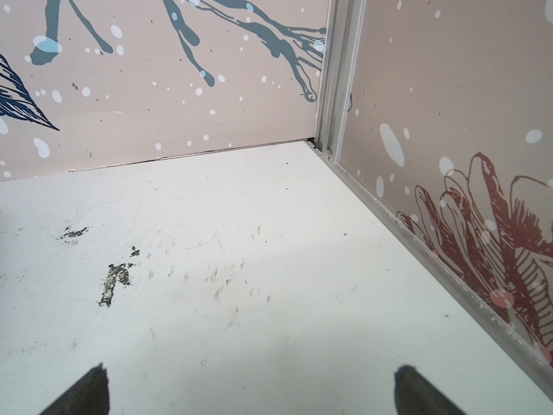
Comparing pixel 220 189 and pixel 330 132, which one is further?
pixel 330 132

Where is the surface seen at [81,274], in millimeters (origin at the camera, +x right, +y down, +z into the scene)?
(-181, 58, 248)

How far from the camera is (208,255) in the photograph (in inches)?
11.01

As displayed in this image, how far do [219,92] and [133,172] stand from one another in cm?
17.7

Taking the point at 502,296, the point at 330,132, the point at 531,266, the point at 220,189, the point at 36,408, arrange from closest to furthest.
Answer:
the point at 36,408
the point at 531,266
the point at 502,296
the point at 220,189
the point at 330,132

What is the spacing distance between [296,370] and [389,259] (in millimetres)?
144

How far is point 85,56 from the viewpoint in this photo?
37.0 centimetres

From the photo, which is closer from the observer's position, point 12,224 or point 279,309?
point 279,309

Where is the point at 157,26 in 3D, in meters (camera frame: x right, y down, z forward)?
(-0.163, -0.230, 0.382)

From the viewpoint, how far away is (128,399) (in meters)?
0.176

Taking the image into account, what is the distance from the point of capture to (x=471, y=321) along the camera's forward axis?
242mm

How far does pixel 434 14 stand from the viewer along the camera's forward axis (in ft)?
1.029

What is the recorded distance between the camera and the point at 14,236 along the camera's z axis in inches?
10.96

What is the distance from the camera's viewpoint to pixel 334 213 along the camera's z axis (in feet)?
1.128

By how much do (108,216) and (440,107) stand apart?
15.03 inches

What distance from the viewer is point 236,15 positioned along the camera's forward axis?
40.9 cm

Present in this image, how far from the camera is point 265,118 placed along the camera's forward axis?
498mm

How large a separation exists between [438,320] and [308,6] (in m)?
0.418

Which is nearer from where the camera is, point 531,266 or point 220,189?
point 531,266

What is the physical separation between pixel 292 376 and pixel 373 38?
40.0cm

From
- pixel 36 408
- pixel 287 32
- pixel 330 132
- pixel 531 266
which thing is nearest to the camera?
pixel 36 408

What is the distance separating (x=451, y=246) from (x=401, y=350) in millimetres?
168

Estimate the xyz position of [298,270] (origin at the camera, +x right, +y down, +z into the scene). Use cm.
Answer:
(1.9, 5.6, 27.2)
